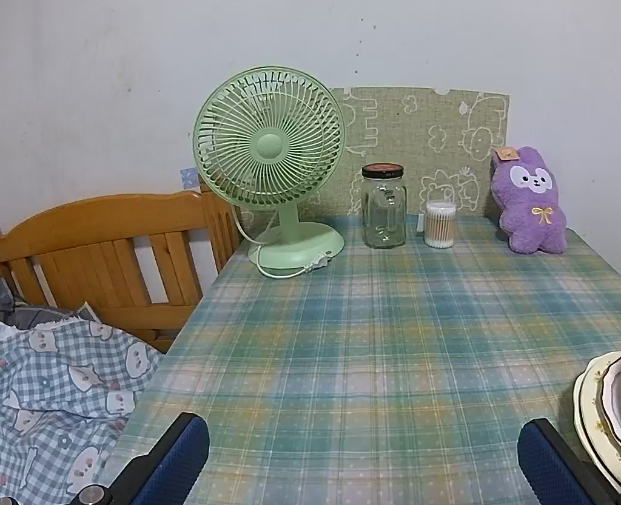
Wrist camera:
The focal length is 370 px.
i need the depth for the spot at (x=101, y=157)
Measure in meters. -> 0.783 meters, roughly.
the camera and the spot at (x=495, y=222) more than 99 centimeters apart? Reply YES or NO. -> NO
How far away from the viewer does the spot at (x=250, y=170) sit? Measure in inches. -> Approximately 20.0 inches.
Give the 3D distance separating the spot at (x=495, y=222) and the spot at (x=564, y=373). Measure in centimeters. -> Looks like 43.9 centimeters.
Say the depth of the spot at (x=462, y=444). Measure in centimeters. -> Maybe 27.0 centimeters.
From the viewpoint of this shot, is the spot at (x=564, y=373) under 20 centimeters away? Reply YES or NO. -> NO
